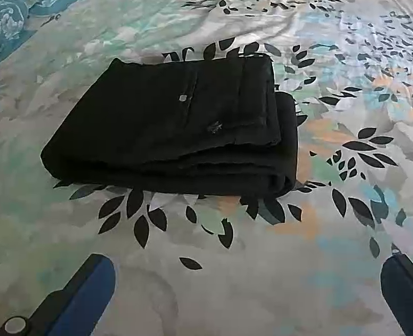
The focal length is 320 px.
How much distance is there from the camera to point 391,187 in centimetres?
34.3

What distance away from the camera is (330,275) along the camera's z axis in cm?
27.9

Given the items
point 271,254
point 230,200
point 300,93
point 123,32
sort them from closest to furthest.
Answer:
point 271,254 → point 230,200 → point 300,93 → point 123,32

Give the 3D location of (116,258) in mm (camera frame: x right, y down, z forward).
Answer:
(-96, 94, 313)

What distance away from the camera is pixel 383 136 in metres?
0.406

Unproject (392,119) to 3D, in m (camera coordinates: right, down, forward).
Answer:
(0.289, -0.076, 0.428)

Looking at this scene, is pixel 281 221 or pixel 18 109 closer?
pixel 281 221

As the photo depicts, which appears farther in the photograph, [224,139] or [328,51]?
[328,51]

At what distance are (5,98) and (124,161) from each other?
15.89 inches

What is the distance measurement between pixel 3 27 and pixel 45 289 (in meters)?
0.769

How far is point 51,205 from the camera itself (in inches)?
14.39

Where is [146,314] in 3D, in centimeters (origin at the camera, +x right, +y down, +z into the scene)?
(-6.0, 13.7, 27.3)

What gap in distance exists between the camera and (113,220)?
0.346 meters

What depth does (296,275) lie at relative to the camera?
284 mm

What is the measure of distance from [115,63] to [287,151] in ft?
1.122

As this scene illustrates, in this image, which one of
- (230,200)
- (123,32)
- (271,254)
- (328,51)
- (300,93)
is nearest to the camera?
(271,254)

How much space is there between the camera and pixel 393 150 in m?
0.386

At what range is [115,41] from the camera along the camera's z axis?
65.2 cm

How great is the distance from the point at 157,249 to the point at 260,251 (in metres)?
0.105

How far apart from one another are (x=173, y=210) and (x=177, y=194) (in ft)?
0.071

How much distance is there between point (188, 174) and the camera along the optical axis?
36.2 cm

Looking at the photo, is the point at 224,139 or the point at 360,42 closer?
the point at 224,139

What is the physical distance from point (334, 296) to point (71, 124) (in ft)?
1.267
